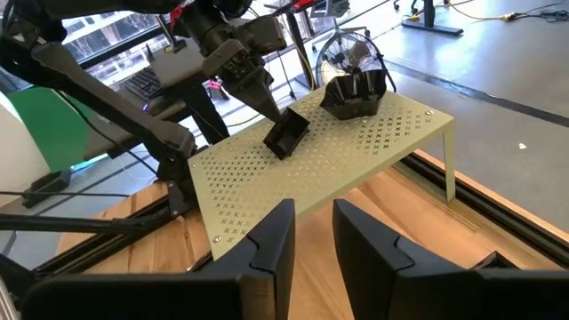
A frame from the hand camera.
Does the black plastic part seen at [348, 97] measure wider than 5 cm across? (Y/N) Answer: Y
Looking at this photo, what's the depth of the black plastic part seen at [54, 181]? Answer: 296.6 cm
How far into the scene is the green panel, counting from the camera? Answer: 289.2 cm
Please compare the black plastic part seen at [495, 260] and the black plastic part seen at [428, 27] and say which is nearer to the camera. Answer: the black plastic part seen at [495, 260]
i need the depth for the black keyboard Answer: 109.1 cm
